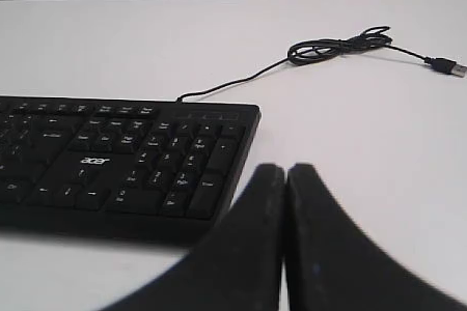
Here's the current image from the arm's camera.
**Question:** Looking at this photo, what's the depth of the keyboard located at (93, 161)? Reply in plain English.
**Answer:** Measured from the camera, the keyboard located at (93, 161) is 39.9 centimetres away.

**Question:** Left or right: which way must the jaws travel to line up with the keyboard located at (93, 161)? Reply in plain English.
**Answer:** The keyboard located at (93, 161) is positioned to the gripper's left.

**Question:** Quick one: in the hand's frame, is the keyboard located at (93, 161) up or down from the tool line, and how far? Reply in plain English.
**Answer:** The up/down offset of the keyboard located at (93, 161) from the tool axis, in the end effector's frame, is 12.2 centimetres down.

